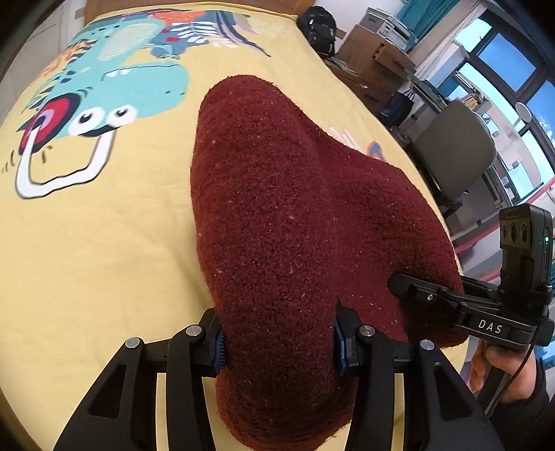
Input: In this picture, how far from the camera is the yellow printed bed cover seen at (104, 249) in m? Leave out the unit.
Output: 0.193
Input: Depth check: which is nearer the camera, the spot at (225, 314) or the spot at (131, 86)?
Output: spot at (225, 314)
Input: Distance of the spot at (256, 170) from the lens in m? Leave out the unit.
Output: 0.079
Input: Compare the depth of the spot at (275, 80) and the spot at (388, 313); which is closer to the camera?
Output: spot at (388, 313)
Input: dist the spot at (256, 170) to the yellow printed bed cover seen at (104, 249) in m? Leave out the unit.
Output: 0.234
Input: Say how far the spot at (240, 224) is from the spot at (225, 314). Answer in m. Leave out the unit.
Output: 0.034
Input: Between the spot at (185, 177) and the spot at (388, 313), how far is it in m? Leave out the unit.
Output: 0.284
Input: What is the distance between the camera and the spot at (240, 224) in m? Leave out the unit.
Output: 0.076
